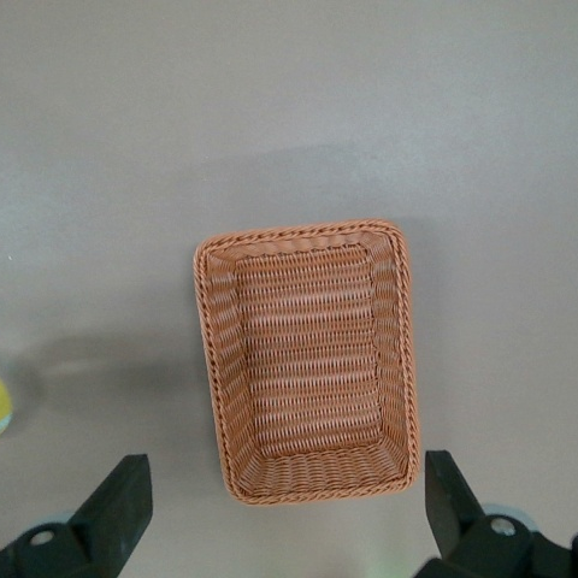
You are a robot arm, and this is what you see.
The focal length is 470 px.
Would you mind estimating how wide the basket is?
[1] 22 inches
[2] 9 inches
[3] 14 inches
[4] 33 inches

2

